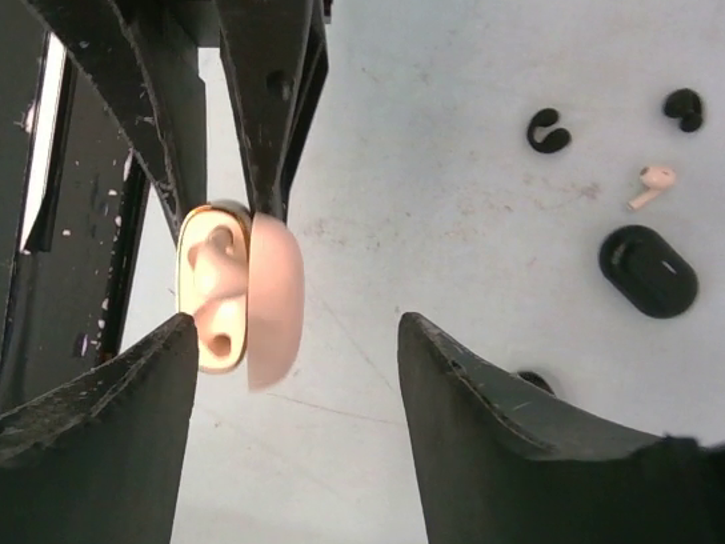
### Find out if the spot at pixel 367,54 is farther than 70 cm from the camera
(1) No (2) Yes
(1) No

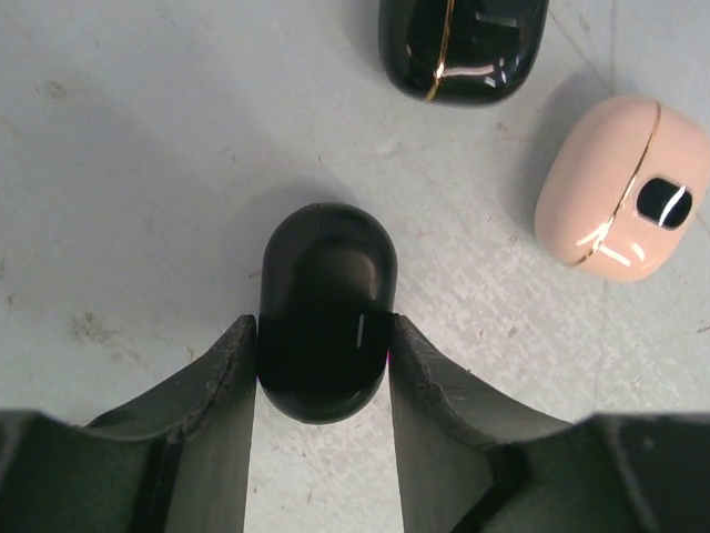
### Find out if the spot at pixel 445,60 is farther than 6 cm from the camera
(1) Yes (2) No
(1) Yes

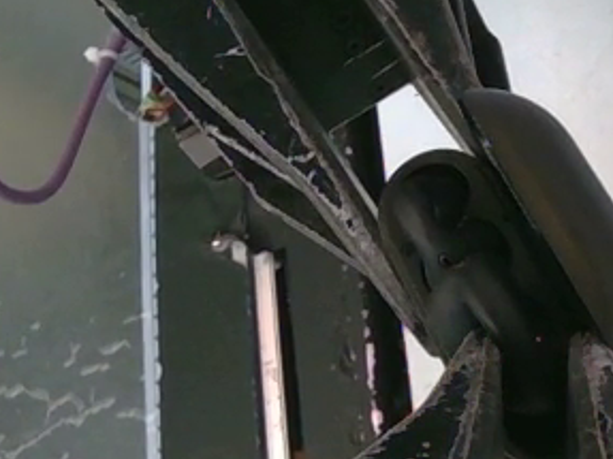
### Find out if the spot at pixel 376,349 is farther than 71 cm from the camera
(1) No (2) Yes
(1) No

